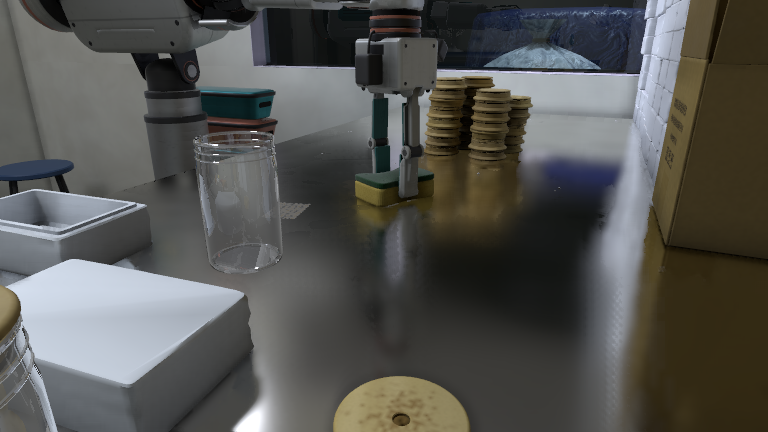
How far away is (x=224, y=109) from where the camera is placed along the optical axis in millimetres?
1457

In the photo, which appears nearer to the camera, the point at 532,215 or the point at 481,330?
the point at 481,330

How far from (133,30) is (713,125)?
1.201 metres

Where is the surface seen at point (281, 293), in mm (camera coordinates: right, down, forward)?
(-86, 65, 402)

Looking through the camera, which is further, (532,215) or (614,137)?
(614,137)

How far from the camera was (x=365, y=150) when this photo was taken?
94.5 cm

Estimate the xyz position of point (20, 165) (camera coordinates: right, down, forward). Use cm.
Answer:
(-160.7, -22.3, 210.7)

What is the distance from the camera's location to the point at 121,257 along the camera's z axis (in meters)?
0.460

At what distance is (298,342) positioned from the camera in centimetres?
33.6

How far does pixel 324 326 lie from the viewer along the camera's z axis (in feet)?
1.165

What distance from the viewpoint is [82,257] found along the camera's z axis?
421mm

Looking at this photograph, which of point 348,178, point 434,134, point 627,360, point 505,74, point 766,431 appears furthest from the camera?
point 505,74

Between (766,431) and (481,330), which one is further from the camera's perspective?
(481,330)

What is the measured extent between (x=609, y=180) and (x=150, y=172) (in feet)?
6.799

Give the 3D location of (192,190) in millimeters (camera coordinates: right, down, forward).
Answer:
(-275, -37, 683)

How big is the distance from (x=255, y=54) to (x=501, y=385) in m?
1.774

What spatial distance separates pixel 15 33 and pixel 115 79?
662 millimetres

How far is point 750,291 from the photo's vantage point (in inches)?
16.04

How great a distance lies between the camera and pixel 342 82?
1.690m

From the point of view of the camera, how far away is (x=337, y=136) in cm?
108.8

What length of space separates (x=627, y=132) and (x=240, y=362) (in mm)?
1118

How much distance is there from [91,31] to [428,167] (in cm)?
97.4

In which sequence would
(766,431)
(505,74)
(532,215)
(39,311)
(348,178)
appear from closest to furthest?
(766,431), (39,311), (532,215), (348,178), (505,74)
